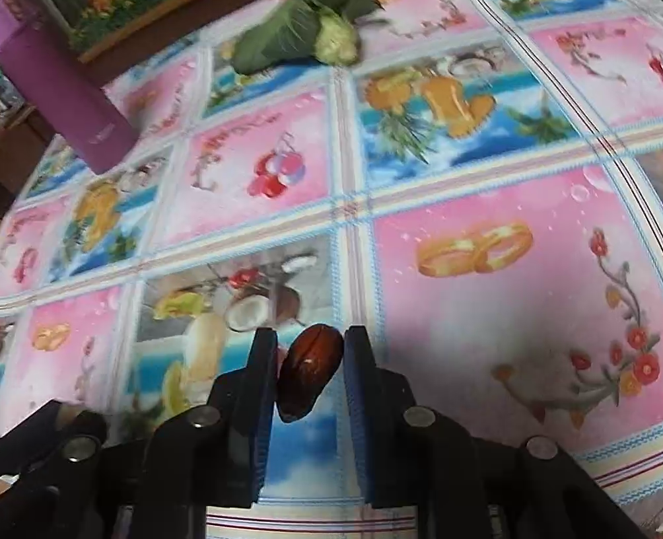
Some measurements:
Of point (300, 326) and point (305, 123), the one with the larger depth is point (305, 123).
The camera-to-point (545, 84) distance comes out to 21.6 cm.
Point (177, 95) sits 39.3 cm from the camera.
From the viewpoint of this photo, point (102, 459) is 6.6 cm away.
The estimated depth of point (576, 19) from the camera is 24.2 cm.
